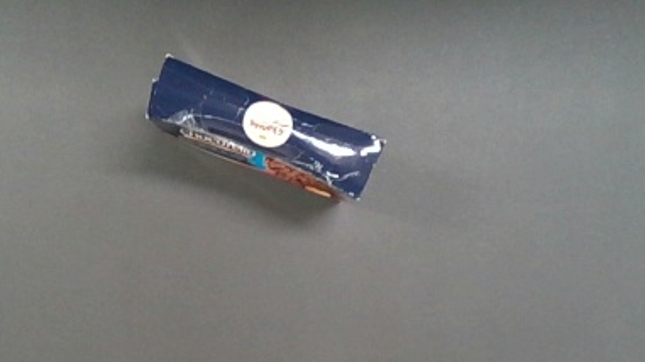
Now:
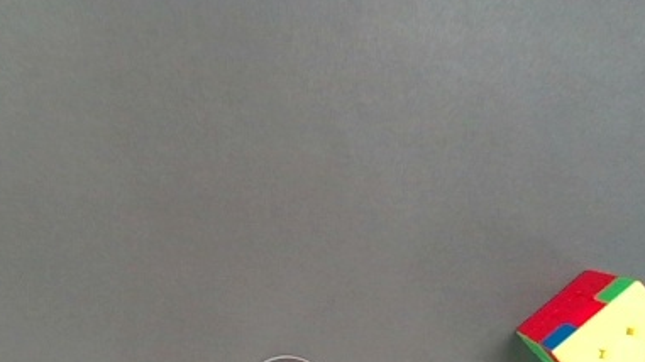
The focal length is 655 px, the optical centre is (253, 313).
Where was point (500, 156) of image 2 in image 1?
[394, 335]
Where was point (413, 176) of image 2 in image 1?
[339, 352]
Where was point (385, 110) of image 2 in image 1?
[317, 312]
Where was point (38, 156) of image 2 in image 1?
[94, 356]
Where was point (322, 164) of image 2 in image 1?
[279, 349]
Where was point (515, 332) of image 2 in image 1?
out of view
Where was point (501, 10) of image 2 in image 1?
[386, 246]
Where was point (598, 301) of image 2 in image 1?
out of view
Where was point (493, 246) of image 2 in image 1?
out of view
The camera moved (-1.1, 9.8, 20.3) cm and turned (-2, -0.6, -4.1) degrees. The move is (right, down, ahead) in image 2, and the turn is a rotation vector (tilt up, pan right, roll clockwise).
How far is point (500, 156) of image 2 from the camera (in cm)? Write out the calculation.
Match in image 1: (394, 335)
Lens distortion: small
With the camera's turn undone = (394, 335) rotated by (2, 0.6, 4.1) degrees = (400, 322)
Shift in y = 322 - 156 = 166 px
Pixels from centre = 322 - 313 = 9 px
Depth = (focal length * move down - pixels from centre * move ahead) / shift = (655 * 9.8 - 9 * 20.3) / 166 = (6419 - 182.7) / 166 = 6236.3 / 166 = 37.6 cm
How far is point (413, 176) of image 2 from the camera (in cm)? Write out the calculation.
Match in image 1: (339, 352)
Lens distortion: small
With the camera's turn undone = (339, 352) rotated by (2, 0.6, 4.1) degrees = (344, 335)
Shift in y = 335 - 176 = 159 px
Pixels from centre = 335 - 313 = 22 px
Depth = (focal length * move down - pixels from centre * move ahead) / shift = (655 * 9.8 - 22 * 20.3) / 159 = (6419 - 446.6) / 159 = 5972.4 / 159 = 37.6 cm
